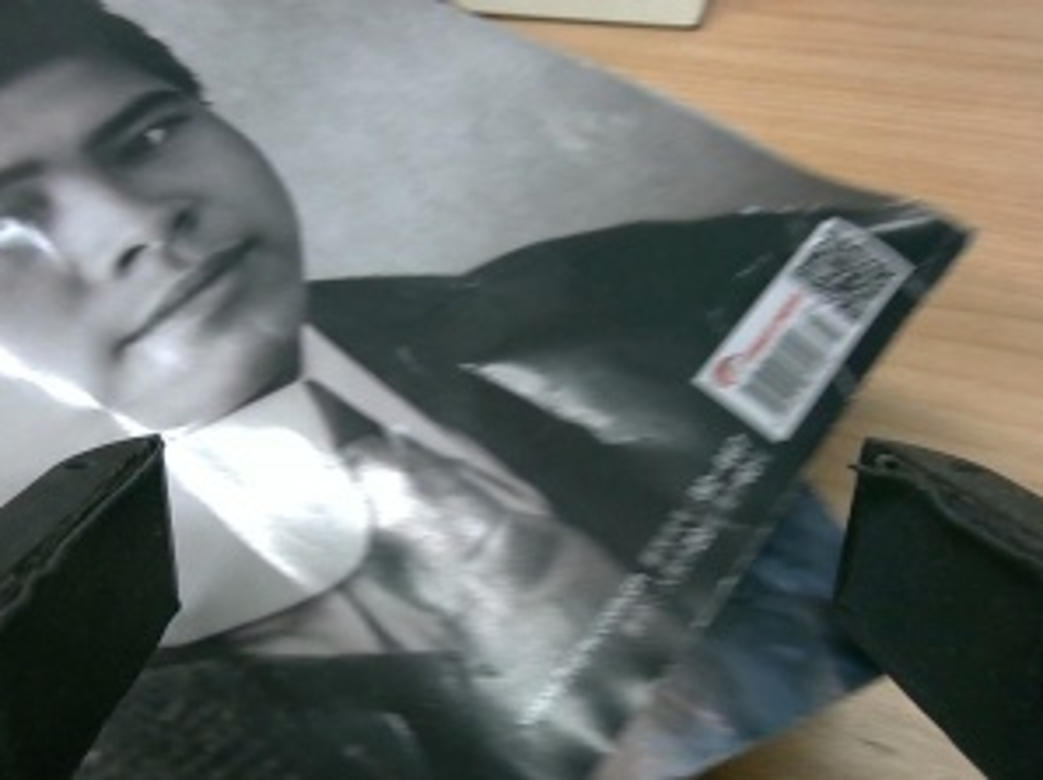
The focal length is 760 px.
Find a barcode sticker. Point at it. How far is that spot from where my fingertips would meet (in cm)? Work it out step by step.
Where the fingertips would meet: pixel (496, 463), depth ≈ 11.2 cm
Barcode sticker: pixel (803, 327), depth ≈ 11.1 cm
Ahead = object depth - fingertip depth = 11.1 - 11.2 = -0.1 cm
Right of the fingertips ≈ 4.5 cm
Down from the fingertips ≈ -2.0 cm
Straight-line distance = √(ahead² + right² + down²) = √((-0.1)² + 4.5² + (-2.0)²) = 4.9 cm
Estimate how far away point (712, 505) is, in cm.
10.4
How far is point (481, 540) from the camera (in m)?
0.11
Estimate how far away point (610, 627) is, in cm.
9.9
